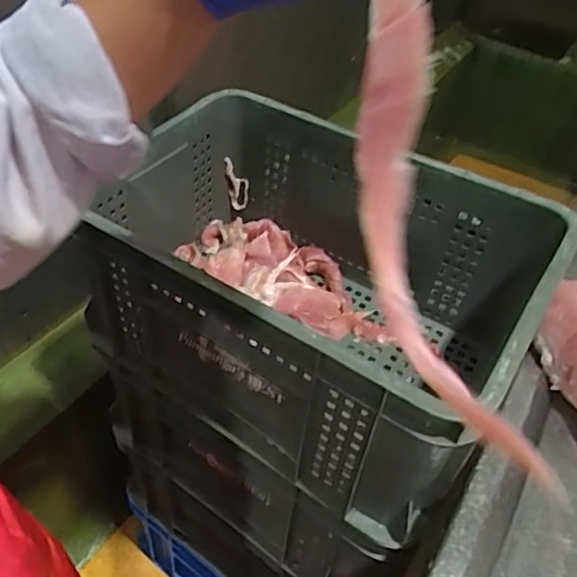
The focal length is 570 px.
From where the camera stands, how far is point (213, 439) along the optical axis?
73.9cm

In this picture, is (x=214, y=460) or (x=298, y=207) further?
(x=298, y=207)

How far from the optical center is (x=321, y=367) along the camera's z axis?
51.5 cm

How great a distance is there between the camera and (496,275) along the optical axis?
0.790m

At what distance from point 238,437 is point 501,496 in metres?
0.287

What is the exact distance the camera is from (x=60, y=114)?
1.126ft

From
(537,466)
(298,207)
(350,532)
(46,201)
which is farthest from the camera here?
(298,207)

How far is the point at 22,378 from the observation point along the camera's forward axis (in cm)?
100.1

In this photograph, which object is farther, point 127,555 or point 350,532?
point 127,555

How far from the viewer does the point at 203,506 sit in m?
0.909

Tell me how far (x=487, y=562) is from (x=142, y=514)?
759mm

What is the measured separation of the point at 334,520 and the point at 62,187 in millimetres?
482

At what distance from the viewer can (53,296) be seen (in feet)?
3.235

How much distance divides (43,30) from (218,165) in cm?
57.3

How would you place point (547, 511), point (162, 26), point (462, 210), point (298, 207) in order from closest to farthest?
point (162, 26), point (547, 511), point (462, 210), point (298, 207)

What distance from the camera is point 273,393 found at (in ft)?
2.071

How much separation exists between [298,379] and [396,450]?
112mm

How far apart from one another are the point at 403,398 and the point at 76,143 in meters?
0.319

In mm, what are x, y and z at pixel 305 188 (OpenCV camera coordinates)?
(24, -153, 863)

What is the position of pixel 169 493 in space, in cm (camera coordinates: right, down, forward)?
(-20.9, 35.6, 99.1)

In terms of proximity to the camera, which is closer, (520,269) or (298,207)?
(520,269)

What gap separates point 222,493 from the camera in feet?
2.789

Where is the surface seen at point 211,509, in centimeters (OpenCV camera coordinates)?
(-12.3, 34.4, 89.8)
